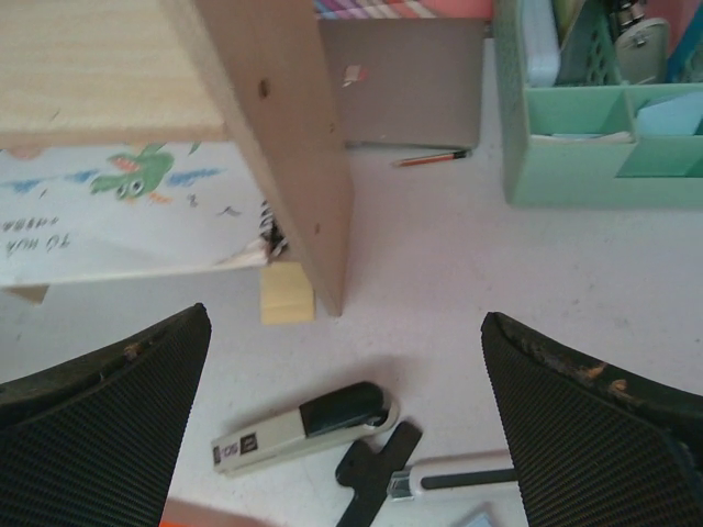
How far is it from the stapler at (303, 425) over to the spot at pixel (651, 186)? Reply in plain English.
Answer:
Around 365 mm.
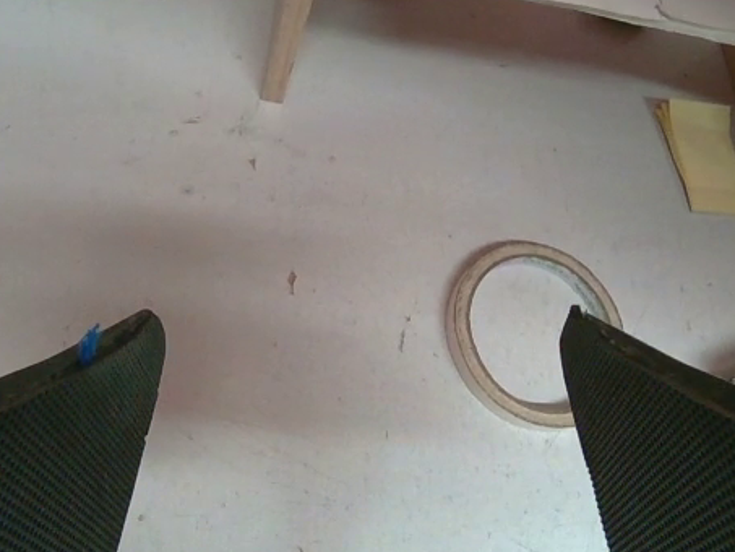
How far is it from the spot at pixel (459, 377) over to the spot at pixel (46, 93)? Reply in plain English.
Answer:
Around 229 mm.
